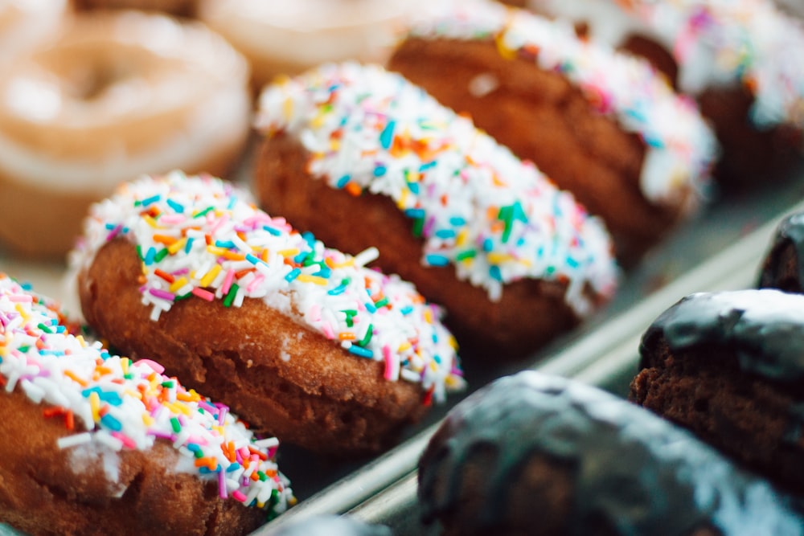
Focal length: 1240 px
Straight-line distance, point <449, 75> to the sprinkle donut at <260, 313>: 11.8 cm.
Straight-line distance, point <375, 395> to point <116, 416>: 5.9 cm.
The sprinkle donut at <260, 313> lies at roughly 26.1 cm from the camera.
In terms of distance to the camera, between point <116, 416> and point <449, 75> the larger belongs to point <449, 75>.
